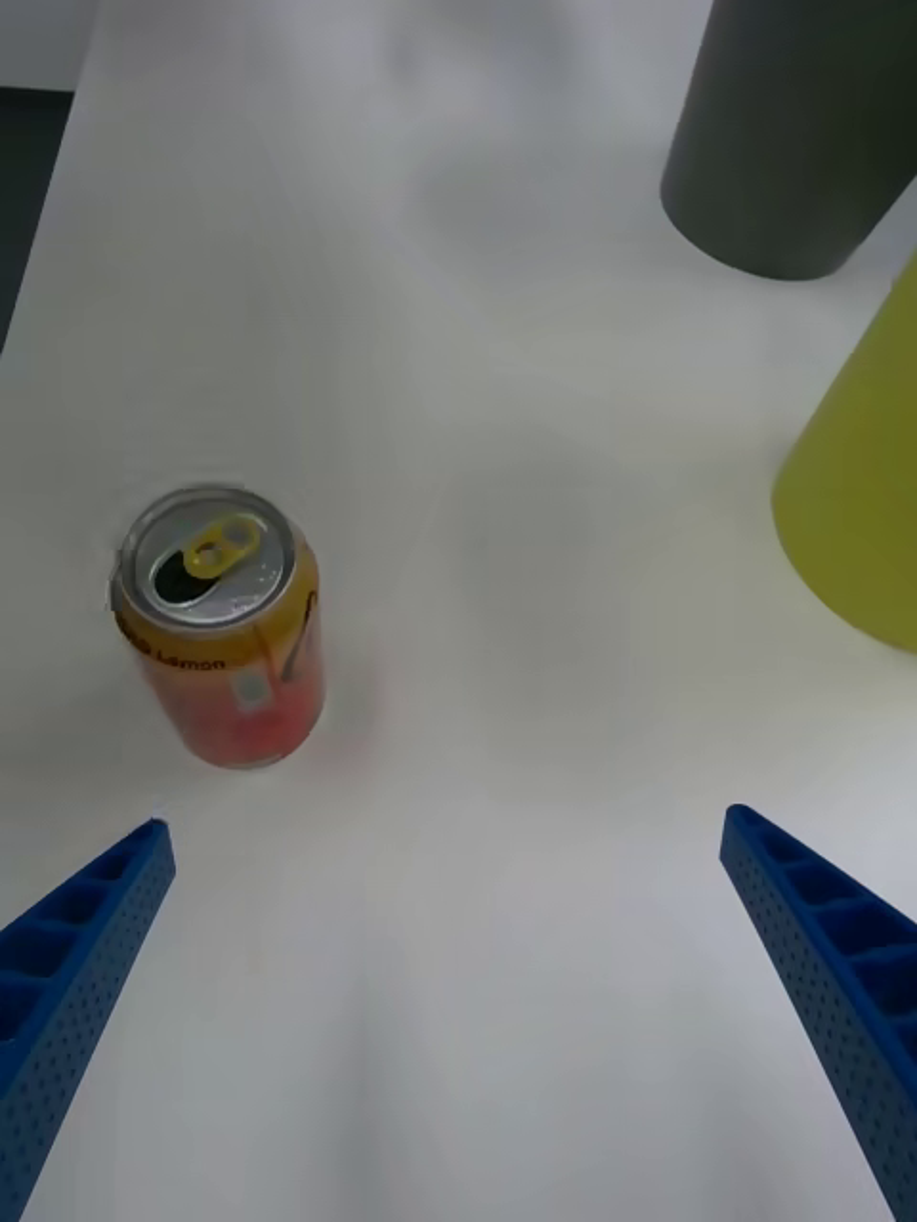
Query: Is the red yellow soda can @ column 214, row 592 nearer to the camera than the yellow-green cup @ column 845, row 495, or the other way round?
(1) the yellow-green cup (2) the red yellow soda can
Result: (2)
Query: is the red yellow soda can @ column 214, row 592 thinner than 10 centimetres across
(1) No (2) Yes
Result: (2)
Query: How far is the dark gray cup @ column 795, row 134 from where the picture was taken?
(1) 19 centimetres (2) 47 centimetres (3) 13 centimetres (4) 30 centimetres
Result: (2)
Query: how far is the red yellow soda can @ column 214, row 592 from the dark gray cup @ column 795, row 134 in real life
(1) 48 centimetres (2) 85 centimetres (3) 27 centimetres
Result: (1)
